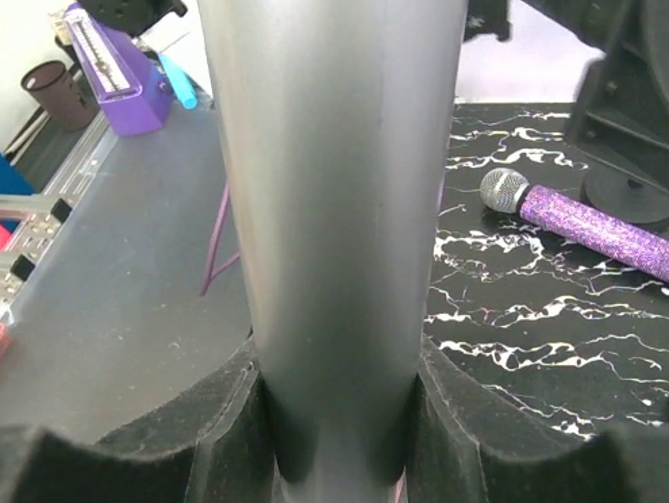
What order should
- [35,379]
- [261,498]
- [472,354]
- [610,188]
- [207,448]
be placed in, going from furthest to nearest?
[35,379]
[610,188]
[472,354]
[261,498]
[207,448]

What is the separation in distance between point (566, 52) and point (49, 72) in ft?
7.741

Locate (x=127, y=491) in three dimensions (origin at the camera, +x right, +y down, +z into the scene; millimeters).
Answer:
(-18, 21, 47)

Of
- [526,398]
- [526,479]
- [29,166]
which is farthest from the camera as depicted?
[29,166]

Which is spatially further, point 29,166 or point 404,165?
point 29,166

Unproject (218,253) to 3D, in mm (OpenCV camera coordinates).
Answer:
(-153, 3, 707)

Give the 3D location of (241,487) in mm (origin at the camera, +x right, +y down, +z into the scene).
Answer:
(-15, 38, 85)

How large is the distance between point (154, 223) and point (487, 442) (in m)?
0.762

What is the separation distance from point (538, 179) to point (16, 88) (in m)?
2.465

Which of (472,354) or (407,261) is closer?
(407,261)

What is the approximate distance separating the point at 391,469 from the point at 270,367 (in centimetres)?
3.9

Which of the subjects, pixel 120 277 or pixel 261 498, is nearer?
pixel 261 498

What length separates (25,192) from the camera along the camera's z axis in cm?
208.3

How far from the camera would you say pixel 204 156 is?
0.837 m

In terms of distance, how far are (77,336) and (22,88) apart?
217.5cm

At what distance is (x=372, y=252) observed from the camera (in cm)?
7.4

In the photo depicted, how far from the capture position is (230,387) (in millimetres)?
96

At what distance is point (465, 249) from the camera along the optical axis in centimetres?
61.0

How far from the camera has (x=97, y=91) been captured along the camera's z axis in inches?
34.77

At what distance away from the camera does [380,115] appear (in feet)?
0.206

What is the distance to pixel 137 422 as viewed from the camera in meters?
0.080

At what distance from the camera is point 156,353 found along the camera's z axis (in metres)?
0.636
